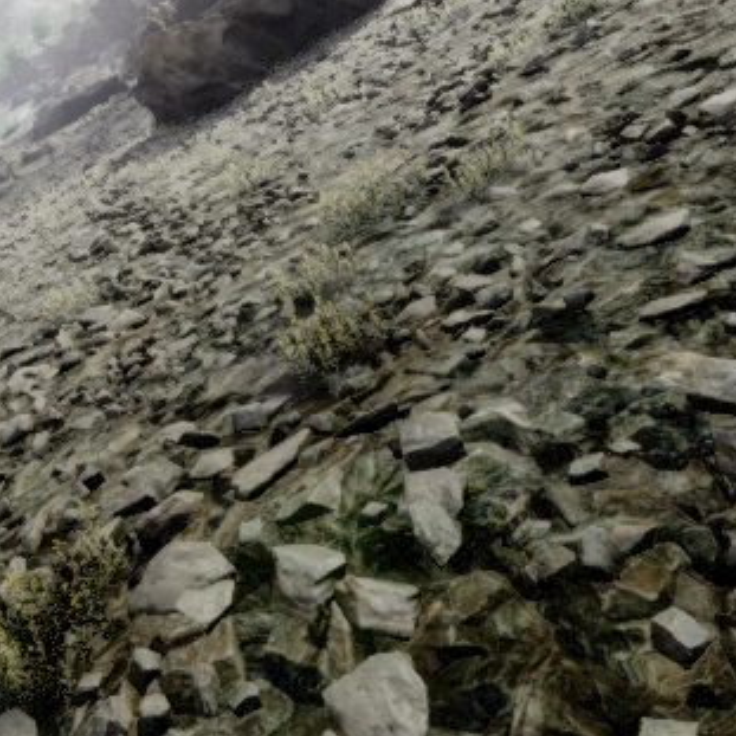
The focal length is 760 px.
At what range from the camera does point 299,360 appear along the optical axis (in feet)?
7.54

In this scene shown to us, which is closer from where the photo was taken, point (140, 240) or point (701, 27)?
point (701, 27)

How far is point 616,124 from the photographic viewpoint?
290 centimetres

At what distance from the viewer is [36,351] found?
13.2ft

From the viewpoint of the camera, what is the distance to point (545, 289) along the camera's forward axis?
2087mm

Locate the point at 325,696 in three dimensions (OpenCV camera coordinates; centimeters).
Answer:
(-8, 51, 129)

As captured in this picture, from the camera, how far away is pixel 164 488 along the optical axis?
2068 millimetres

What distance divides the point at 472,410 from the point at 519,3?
5.79 meters

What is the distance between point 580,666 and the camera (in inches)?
46.7

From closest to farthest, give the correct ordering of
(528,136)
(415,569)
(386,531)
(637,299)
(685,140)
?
(415,569), (386,531), (637,299), (685,140), (528,136)

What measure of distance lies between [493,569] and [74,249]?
21.3 ft

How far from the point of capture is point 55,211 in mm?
11022

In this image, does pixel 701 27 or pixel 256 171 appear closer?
pixel 701 27

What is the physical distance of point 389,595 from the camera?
139cm

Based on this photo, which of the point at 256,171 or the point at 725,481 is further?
the point at 256,171

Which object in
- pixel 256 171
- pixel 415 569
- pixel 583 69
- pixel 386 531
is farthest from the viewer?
pixel 256 171

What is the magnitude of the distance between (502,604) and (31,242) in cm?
900

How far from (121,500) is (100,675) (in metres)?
0.61

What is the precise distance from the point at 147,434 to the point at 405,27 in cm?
759

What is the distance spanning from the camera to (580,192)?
247 centimetres

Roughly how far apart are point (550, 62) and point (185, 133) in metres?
8.52

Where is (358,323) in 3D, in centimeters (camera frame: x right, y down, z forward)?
(-4, -15, 240)

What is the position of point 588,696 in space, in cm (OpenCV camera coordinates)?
(27, 42, 115)
